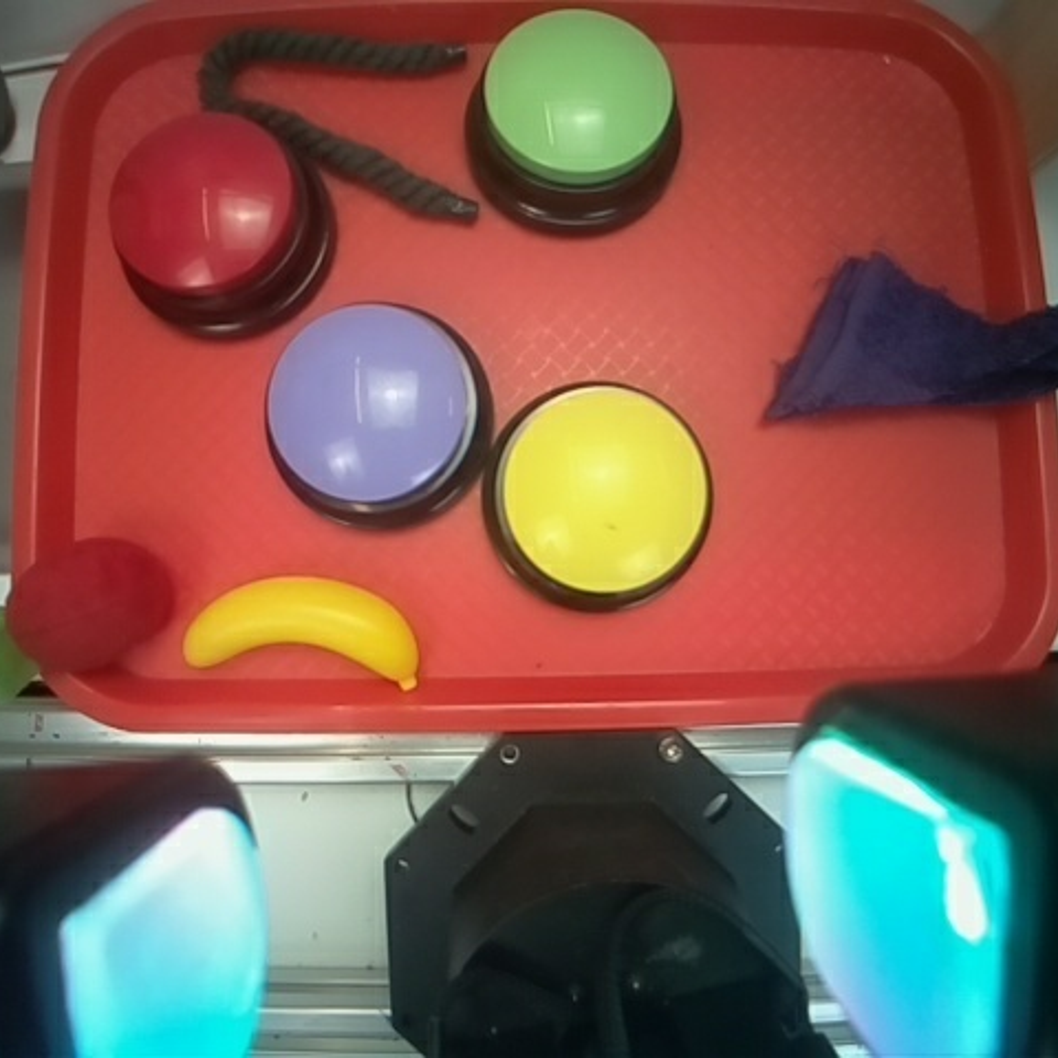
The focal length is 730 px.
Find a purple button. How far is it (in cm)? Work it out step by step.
Position in the image: (373, 402)
Edges: (267, 413), (488, 413)
Apparent size = 488 − 267 = 221 px
True size ≈ 7.7 cm
Distance from the camera = focal length × true size ÷ apparent size = 730 × 7.7 ÷ 221 = 25.4 cm
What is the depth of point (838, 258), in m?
0.29
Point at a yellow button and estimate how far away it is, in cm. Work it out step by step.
Position in the image: (605, 490)
Edges: (599, 384), (599, 609)
Apparent size = 609 − 384 = 225 px
True size ≈ 7.9 cm
Distance from the camera = focal length × true size ÷ apparent size = 730 × 7.9 ÷ 225 = 25.6 cm
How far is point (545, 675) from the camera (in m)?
0.28
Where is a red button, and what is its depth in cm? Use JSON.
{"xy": [208, 197], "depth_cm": 25.2}
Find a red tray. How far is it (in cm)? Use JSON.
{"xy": [836, 532], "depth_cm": 28.4}
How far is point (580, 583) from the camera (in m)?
0.25
